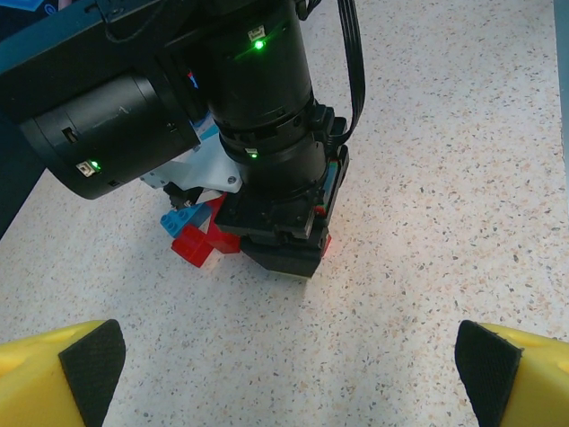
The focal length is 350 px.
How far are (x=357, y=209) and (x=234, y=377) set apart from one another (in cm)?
17.3

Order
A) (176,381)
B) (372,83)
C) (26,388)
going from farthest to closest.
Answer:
(372,83)
(176,381)
(26,388)

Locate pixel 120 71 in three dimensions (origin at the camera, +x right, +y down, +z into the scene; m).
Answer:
(-0.064, -0.056, 0.136)

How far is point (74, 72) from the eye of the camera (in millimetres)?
130

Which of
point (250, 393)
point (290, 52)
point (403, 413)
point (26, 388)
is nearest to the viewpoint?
point (26, 388)

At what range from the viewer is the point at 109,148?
0.473 ft

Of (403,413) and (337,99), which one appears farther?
(337,99)

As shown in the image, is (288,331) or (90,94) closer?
(90,94)

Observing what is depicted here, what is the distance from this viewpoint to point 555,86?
0.286 m

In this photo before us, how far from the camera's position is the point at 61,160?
0.139 meters

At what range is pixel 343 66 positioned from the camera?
40.4 centimetres

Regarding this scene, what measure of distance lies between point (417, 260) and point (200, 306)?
0.197 m

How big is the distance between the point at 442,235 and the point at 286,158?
149mm

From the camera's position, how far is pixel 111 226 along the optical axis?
438 millimetres

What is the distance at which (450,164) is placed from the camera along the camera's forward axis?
291mm

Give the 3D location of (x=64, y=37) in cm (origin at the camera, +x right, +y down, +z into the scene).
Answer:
(-7.9, -6.3, 12.4)

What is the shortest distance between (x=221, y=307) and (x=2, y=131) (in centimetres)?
49.1

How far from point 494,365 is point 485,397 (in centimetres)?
1.0

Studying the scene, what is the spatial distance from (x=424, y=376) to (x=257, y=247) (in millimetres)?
140

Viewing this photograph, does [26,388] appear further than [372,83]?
No

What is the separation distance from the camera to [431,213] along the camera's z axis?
27.9 cm

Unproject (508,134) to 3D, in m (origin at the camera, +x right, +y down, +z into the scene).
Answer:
(0.184, -0.065, 0.283)

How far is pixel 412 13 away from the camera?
40.0cm
